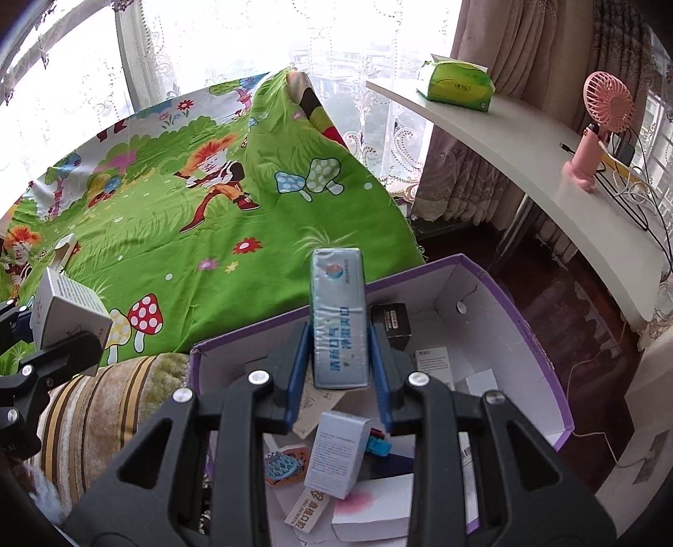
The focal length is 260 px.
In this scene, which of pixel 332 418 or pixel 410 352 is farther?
pixel 410 352

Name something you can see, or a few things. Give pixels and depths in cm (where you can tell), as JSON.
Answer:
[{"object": "pink fan", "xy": [597, 131]}, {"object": "purple storage box", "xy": [508, 351], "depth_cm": 23.0}, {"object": "curved white shelf", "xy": [546, 168], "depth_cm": 25.4}, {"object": "striped cushion", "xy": [96, 404]}, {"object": "green tissue pack", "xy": [456, 86], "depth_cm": 35.6}, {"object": "long blue-green box", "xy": [338, 320], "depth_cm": 11.5}]

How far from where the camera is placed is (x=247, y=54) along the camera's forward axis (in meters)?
0.472

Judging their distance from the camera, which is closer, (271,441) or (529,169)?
(271,441)

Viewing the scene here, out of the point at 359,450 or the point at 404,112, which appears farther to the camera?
the point at 404,112

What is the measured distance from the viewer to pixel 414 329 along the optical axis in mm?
330

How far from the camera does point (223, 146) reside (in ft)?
1.441

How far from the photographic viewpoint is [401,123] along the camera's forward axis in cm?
79.5

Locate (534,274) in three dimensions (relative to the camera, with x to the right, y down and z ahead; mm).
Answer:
(1035, 66, 1098)

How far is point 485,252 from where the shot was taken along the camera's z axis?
105.4 cm

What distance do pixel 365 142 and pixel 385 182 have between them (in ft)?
0.732

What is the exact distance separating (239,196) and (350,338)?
1.031ft

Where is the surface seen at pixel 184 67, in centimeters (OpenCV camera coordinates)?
(-40.3, -50.1, 43.2)

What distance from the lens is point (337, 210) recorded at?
31.3 cm

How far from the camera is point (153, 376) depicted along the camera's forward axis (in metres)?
0.155

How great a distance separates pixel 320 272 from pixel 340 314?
2.4 centimetres

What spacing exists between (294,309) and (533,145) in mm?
438

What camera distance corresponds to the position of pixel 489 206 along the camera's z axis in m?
1.011
